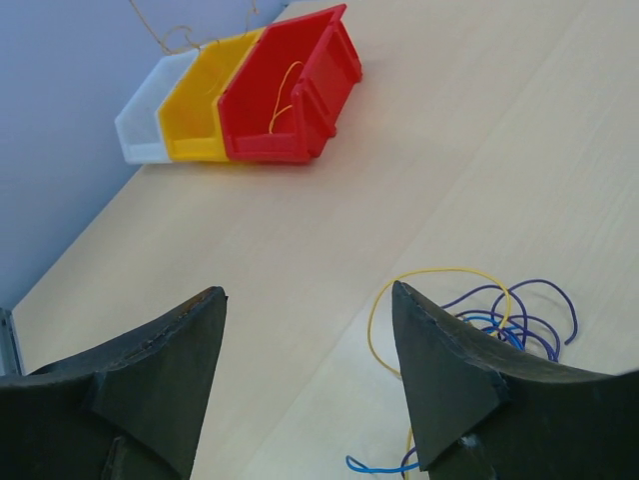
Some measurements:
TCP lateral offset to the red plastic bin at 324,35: 0.011 m right
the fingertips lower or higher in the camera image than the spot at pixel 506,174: lower
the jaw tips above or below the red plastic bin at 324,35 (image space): below
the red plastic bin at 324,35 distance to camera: 0.418 m
